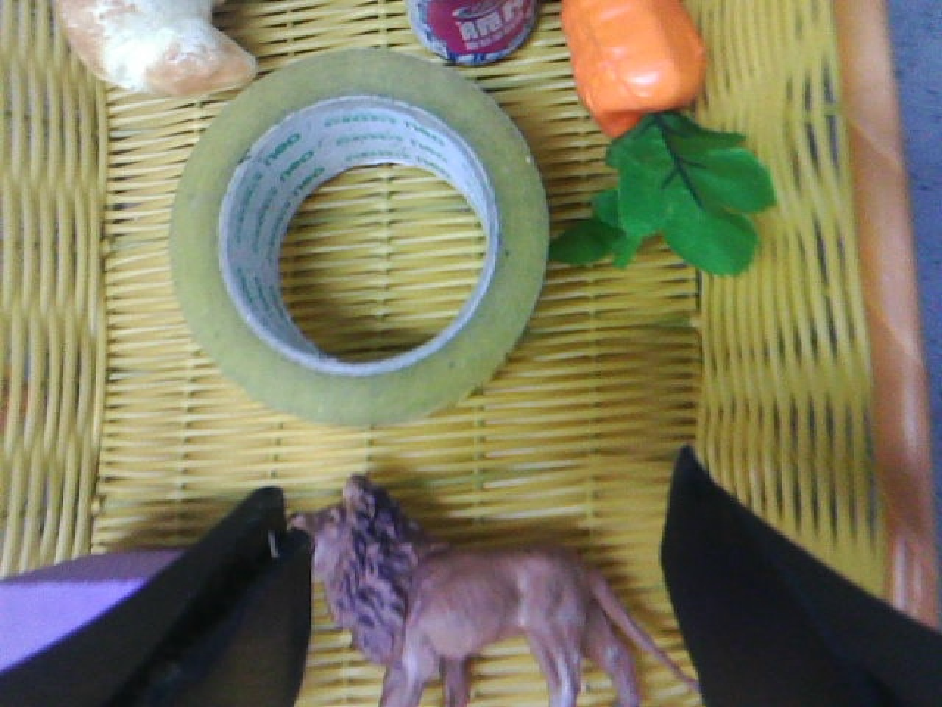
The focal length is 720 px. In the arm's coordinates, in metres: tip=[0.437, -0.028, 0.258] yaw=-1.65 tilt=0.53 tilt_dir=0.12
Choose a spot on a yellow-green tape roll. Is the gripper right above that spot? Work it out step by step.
Yellow-green tape roll: pixel (339, 111)
Spot straight below the gripper: (528, 490)
Error right in the image ≈ -0.050 m
Error up in the image ≈ 0.115 m
Image right, in the arm's axes = (cos(yaw), sin(yaw)) = (cos(-1.65), sin(-1.65)) = (-0.079, -0.997)
Image up, in the arm's axes = (-sin(yaw), cos(yaw)) = (0.997, -0.079)
Move = error right × image right + error up × image up = -0.050 × (-0.079, -0.997) + 0.115 × (0.997, -0.079) = (0.119, 0.041) m
New position = tip + move = (0.437, -0.028) + (0.119, 0.041) = (0.556, 0.013) m
Length of the move = √(0.119² + 0.041²) = 0.126 m
Lined up (within 0.02 m)? 0.126 ≥ 0.02, so no
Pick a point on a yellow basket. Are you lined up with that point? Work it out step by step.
Yellow basket: pixel (783, 367)
Spot straight below the gripper: (528, 490)
Error right in the image ≈ 0.076 m
Error up in the image ≈ 0.035 m
Image right, in the arm's axes = (cos(yaw), sin(yaw)) = (cos(-1.65), sin(-1.65)) = (-0.079, -0.997)
Image up, in the arm's axes = (-sin(yaw), cos(yaw)) = (0.997, -0.079)
Move = error right × image right + error up × image up = 0.076 × (-0.079, -0.997) + 0.035 × (0.997, -0.079) = (0.029, -0.079) m
New position = tip + move = (0.437, -0.028) + (0.029, -0.079) = (0.466, -0.107) m
Length of the move = √(0.029² + (-0.079)²) = 0.084 m
Lined up (within 0.02 m)? 0.084 ≥ 0.02, so no
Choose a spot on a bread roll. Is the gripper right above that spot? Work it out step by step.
Bread roll: pixel (162, 47)
Spot straight below the gripper: (528, 490)
Error right in the image ≈ -0.111 m
Error up in the image ≈ 0.145 m
Image right, in the arm's axes = (cos(yaw), sin(yaw)) = (cos(-1.65), sin(-1.65)) = (-0.079, -0.997)
Image up, in the arm's axes = (-sin(yaw), cos(yaw)) = (0.997, -0.079)
Move = error right × image right + error up × image up = -0.111 × (-0.079, -0.997) + 0.145 × (0.997, -0.079) = (0.153, 0.099) m
New position = tip + move = (0.437, -0.028) + (0.153, 0.099) = (0.590, 0.071) m
Length of the move = √(0.153² + 0.099²) = 0.182 m
Lined up (within 0.02 m)? 0.182 ≥ 0.02, so no
